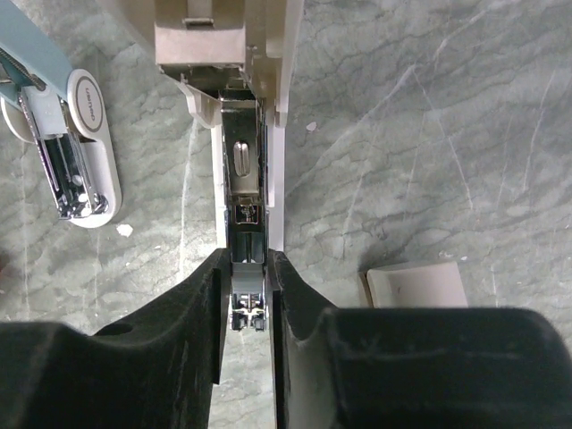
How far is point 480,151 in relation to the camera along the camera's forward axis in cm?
17.1

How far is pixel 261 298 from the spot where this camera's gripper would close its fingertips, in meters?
0.020

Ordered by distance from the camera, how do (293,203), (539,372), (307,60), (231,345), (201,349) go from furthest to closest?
(231,345) → (293,203) → (307,60) → (201,349) → (539,372)

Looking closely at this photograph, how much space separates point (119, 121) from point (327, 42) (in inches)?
3.63

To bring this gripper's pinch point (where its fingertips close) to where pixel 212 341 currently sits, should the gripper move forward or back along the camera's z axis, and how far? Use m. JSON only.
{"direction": "back", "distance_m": 0.031}

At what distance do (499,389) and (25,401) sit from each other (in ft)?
0.129

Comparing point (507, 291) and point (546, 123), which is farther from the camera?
point (507, 291)

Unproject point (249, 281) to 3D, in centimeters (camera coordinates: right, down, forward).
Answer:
(-1.5, 2.7, 15.5)

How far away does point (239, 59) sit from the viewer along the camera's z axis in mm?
67

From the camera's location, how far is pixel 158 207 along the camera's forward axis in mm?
175

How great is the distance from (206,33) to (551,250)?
19.1cm

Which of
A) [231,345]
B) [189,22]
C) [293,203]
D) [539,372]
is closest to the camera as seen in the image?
[539,372]

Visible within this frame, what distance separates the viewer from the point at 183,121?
16.2 cm

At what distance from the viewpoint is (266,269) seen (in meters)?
0.153

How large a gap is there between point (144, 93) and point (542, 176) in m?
0.175

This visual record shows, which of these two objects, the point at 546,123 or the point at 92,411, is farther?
the point at 546,123

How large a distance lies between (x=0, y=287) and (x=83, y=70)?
123mm

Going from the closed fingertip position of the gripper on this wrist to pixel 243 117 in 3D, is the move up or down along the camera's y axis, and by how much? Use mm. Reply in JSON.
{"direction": "up", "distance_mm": 48}

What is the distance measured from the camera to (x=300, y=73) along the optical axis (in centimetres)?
15.7

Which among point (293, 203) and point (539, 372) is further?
point (293, 203)

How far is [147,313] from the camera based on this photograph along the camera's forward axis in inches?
3.39

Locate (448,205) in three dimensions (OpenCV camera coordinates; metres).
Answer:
(0.073, -0.004, 0.179)

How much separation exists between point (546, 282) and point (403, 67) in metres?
0.127

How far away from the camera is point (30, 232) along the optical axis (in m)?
0.177

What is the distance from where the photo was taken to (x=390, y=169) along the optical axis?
0.564ft

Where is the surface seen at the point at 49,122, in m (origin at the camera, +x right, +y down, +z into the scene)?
(-0.090, -0.035, 0.142)

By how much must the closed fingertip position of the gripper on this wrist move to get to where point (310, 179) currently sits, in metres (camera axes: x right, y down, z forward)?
(0.025, -0.034, 0.024)
